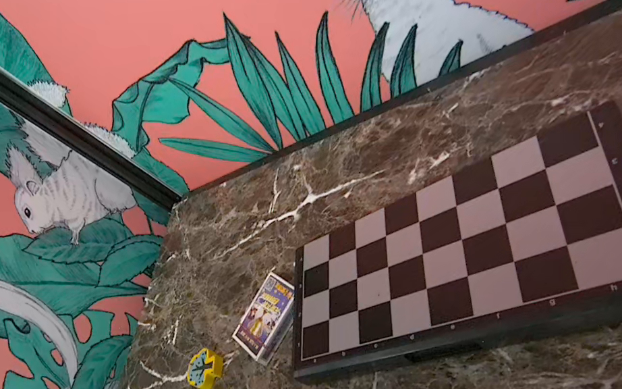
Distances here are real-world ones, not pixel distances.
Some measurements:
From the spot at pixel (340,184), how far is the spot at pixel (439,251)? approximately 19 cm
Camera-wise, the spot at pixel (255,48) or the spot at pixel (535,73), which is closer? the spot at pixel (535,73)
Does the spot at pixel (484,173) or the spot at pixel (171,102) sit farther from the camera? the spot at pixel (171,102)
Along the viewing direction, how far away is the spot at pixel (179,131)? approximately 73 cm
How much distance separates the camera from the spot at pixel (439,251)? approximately 41 cm
distance from the spot at pixel (535,73) to the spot at pixel (255,48)? approximately 29 cm
How far back from the lens is the spot at pixel (340,184)? approximately 57 cm
